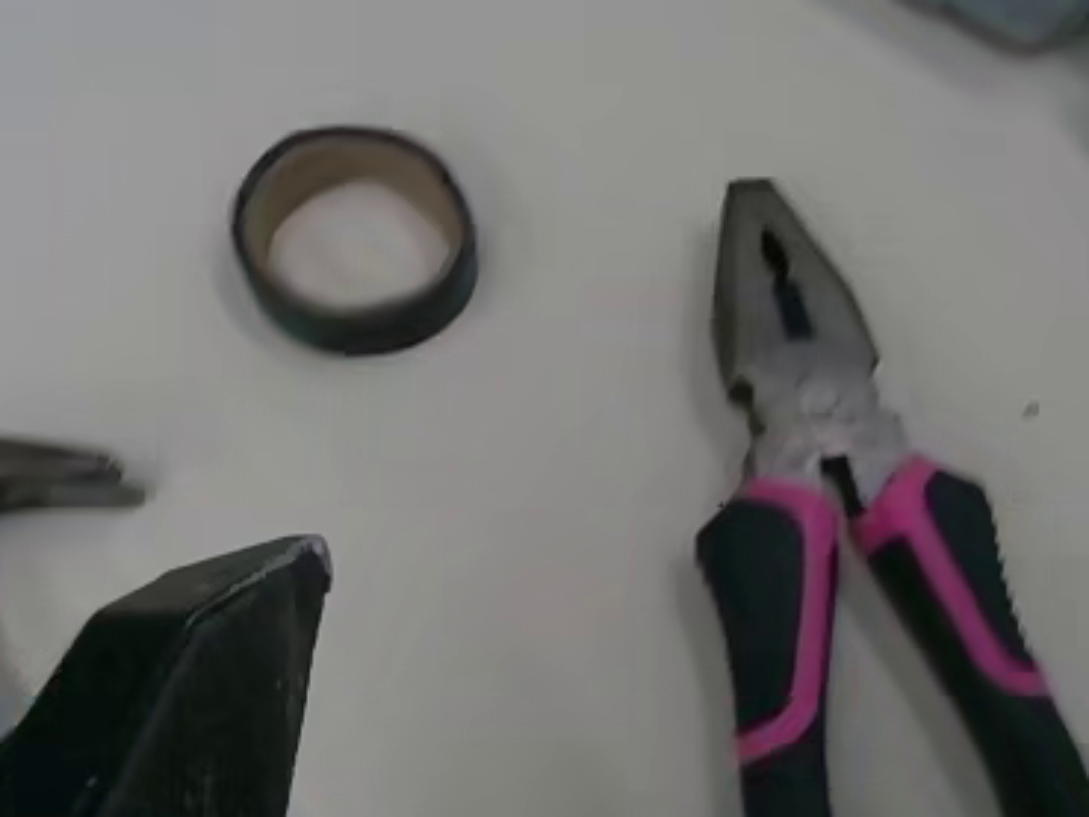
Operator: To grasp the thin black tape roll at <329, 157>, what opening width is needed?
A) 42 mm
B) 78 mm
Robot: A
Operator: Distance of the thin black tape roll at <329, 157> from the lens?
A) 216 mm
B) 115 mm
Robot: A
